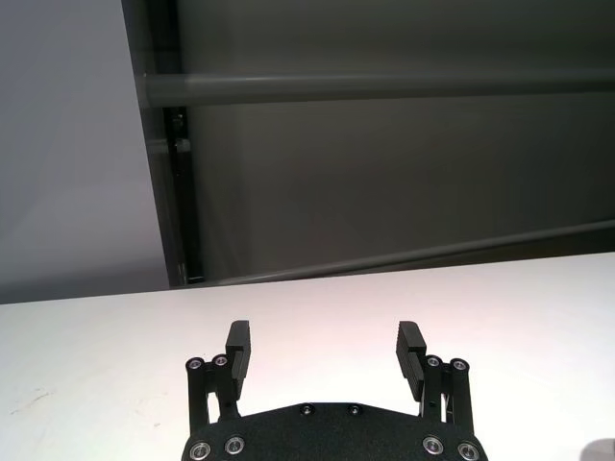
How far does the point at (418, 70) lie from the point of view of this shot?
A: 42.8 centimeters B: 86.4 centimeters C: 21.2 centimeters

B

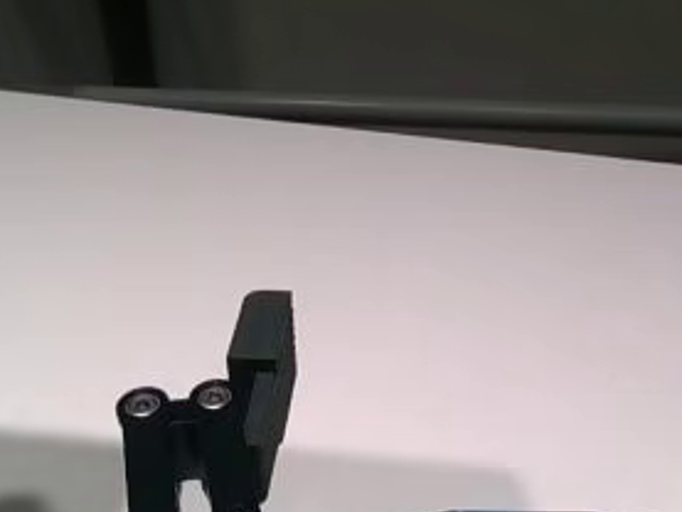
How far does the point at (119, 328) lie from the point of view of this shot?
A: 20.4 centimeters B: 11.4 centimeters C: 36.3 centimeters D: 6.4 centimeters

C

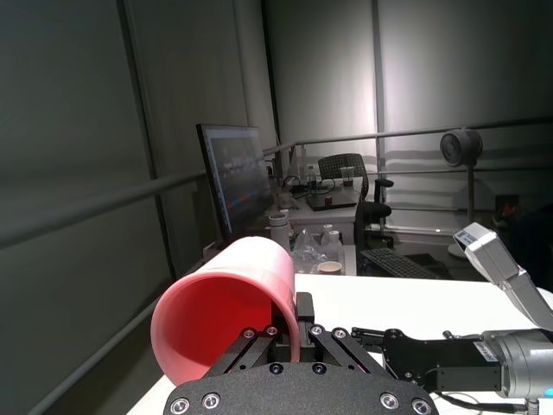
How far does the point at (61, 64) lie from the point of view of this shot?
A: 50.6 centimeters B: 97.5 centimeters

B

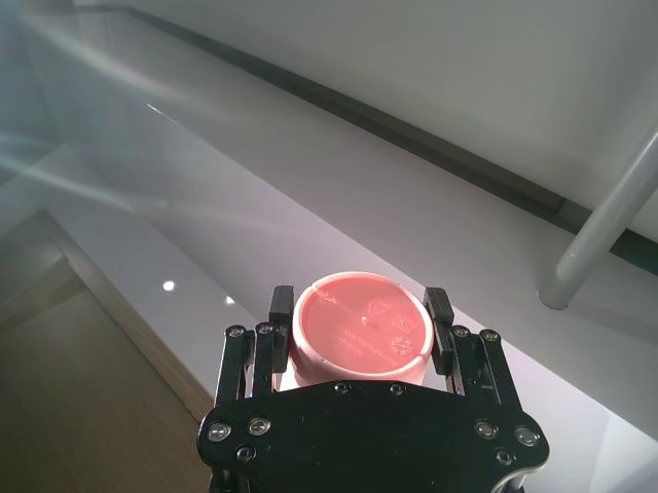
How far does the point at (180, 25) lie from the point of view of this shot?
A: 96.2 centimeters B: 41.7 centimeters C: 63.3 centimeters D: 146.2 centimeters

D

